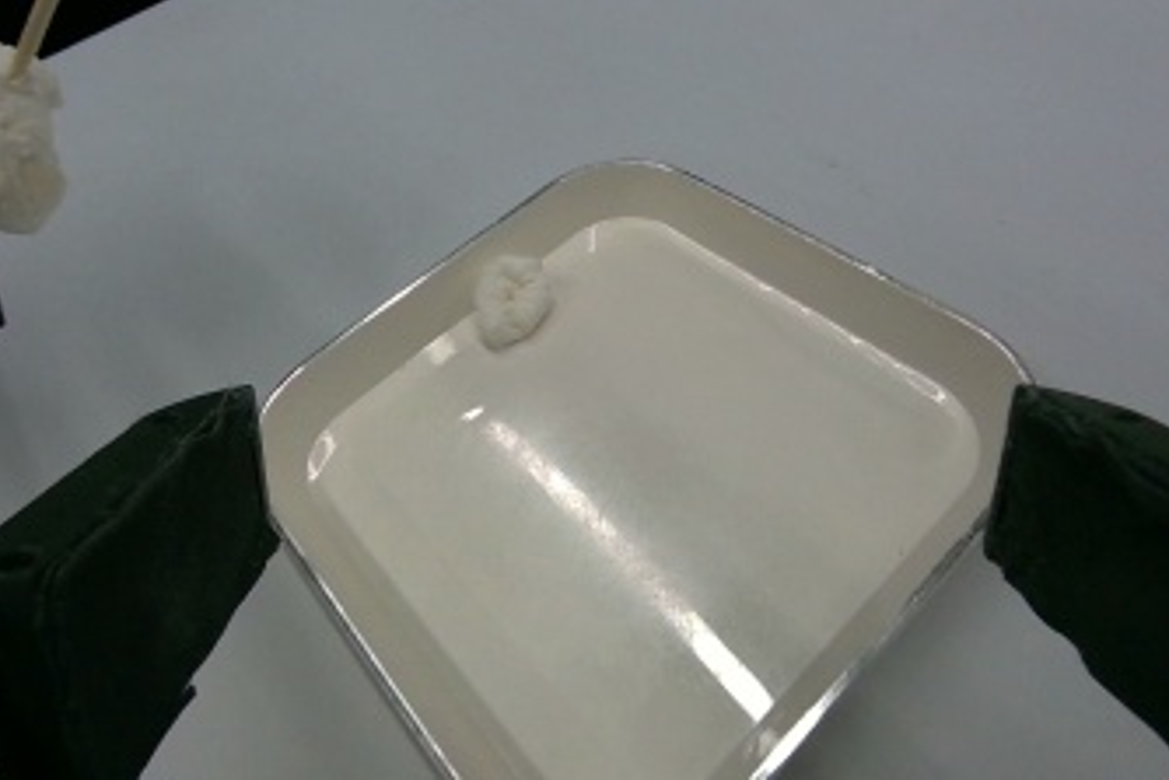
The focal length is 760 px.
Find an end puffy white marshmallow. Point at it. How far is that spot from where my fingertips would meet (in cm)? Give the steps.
Where the fingertips would meet: pixel (615, 404), depth: about 11.2 cm
End puffy white marshmallow: pixel (512, 292), depth: about 21.9 cm
Ahead = object depth - fingertip depth = 21.9 - 11.2 = 10.7 cm
Right of the fingertips: about -2.1 cm
Down from the fingertips: about -2.6 cm
Distance = sqrt(ahead^2 + right^2 + down^2) = sqrt(10.7^2 + (-2.1)^2 + (-2.6)^2) = 11.2 cm
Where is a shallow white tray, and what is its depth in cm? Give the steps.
Location: (624, 519)
Edge pixels: (383, 680), (911, 294)
Apparent size = sqrt((911 - 383)^2 + (680 - 294)^2) = 654 px
Physical size: about 15.3 cm
Distance = focal length * physical size / apparent size = 760 * 15.3 / 654 = 17.8 cm
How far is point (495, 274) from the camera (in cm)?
22.2
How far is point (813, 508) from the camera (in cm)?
17.2
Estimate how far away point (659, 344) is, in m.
0.211
